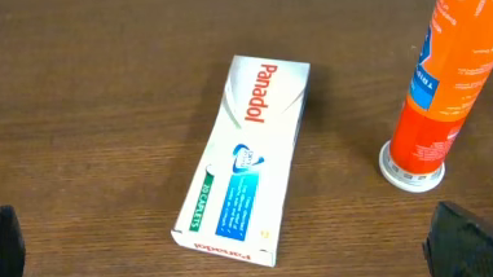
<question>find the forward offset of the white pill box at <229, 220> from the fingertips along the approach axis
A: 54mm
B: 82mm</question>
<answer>B</answer>
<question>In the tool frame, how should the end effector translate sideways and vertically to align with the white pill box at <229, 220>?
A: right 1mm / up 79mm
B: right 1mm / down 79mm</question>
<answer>B</answer>
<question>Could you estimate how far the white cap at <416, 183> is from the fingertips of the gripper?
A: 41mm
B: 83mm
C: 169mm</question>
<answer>C</answer>
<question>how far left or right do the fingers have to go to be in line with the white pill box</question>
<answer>right 1mm</answer>
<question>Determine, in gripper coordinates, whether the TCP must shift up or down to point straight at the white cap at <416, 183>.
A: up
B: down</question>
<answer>B</answer>
